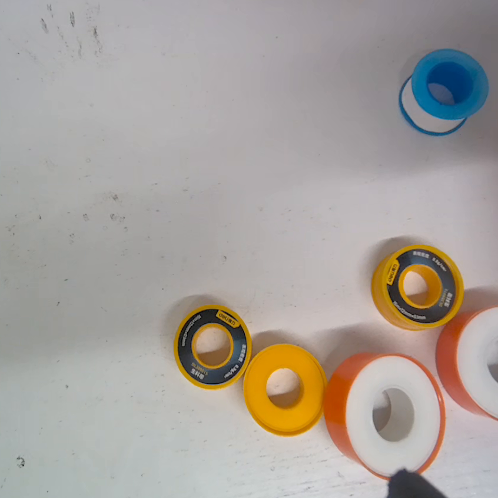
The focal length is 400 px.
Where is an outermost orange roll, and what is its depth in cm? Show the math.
Position in the image: (394, 442)
Opposite edges: (325, 415), (444, 415)
Apparent size = 444 − 325 = 119 px
Actual size ≈ 7.6 cm
Depth = focal length × actual size / apparent size = 400 × 7.6 / 119 = 25.5 cm
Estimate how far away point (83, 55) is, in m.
0.338
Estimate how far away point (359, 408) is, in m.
0.241
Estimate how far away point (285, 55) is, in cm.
32.6
